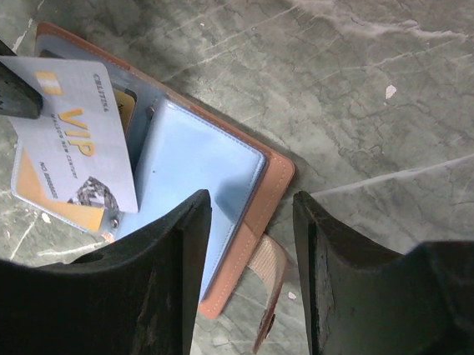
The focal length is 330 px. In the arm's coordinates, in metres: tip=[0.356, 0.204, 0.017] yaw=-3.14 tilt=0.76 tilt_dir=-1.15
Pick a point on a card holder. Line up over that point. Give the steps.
Card holder: at (268, 171)
Where the gripper would land: (257, 193)
Gap right in the image ≈ 0.005 m
Gap up in the image ≈ 0.010 m
Image right, in the arm's axes = (cos(yaw), sin(yaw)) = (cos(-3.14), sin(-3.14)) = (-1.000, -0.002)
Image up, in the arm's axes = (-sin(yaw), cos(yaw)) = (0.002, -1.000)
Move = gap right × image right + gap up × image up = 0.005 × (-1.000, -0.002) + 0.010 × (0.002, -1.000) = (-0.005, -0.010) m
Target = tip + move = (0.356, 0.204) + (-0.005, -0.010) = (0.351, 0.194) m
Length of the move = √((-0.005)² + (-0.010)²) = 0.011 m
Lined up already (within 0.02 m)? 0.011 < 0.02, so yes
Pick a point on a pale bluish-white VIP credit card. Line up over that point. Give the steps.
Pale bluish-white VIP credit card: at (75, 144)
Where the gripper would land: (257, 193)
Gap right in the image ≈ -0.086 m
Gap up in the image ≈ 0.020 m
Image right, in the arm's axes = (cos(yaw), sin(yaw)) = (cos(-3.14), sin(-3.14)) = (-1.000, -0.002)
Image up, in the arm's axes = (-sin(yaw), cos(yaw)) = (0.002, -1.000)
Move = gap right × image right + gap up × image up = -0.086 × (-1.000, -0.002) + 0.020 × (0.002, -1.000) = (0.086, -0.020) m
Target = tip + move = (0.356, 0.204) + (0.086, -0.020) = (0.442, 0.184) m
Length of the move = √(0.086² + (-0.020)²) = 0.088 m
Lined up already (within 0.02 m)? 0.088 ≥ 0.02, so no
